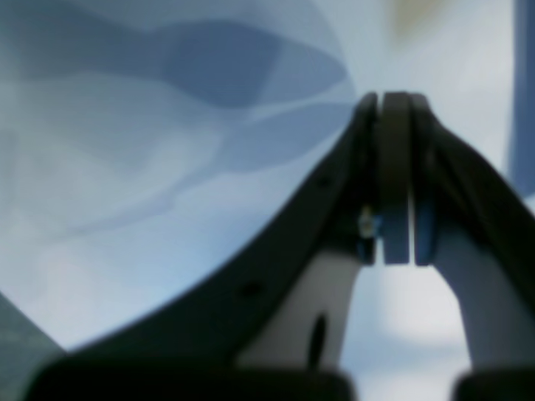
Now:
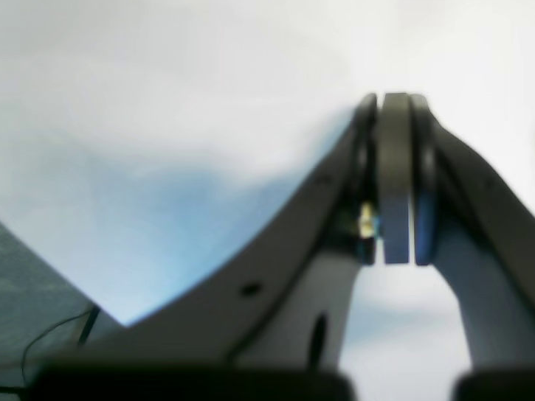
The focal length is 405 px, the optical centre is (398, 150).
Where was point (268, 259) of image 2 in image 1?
on the gripper
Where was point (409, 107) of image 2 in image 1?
on the gripper
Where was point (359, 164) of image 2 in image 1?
on the gripper
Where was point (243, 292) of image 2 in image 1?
on the gripper
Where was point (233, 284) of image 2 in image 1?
on the gripper
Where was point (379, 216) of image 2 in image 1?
on the gripper
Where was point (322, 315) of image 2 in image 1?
on the gripper
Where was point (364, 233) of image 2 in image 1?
on the gripper
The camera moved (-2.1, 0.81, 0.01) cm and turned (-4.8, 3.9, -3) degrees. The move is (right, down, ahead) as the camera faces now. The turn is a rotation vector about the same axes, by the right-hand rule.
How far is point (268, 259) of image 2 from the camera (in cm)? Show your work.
In image 1: it moves with the camera, so can't triangulate
Depth by eye ≈ 6.4 cm
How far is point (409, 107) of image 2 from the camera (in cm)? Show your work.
In image 1: it moves with the camera, so can't triangulate
Depth by eye ≈ 10.3 cm
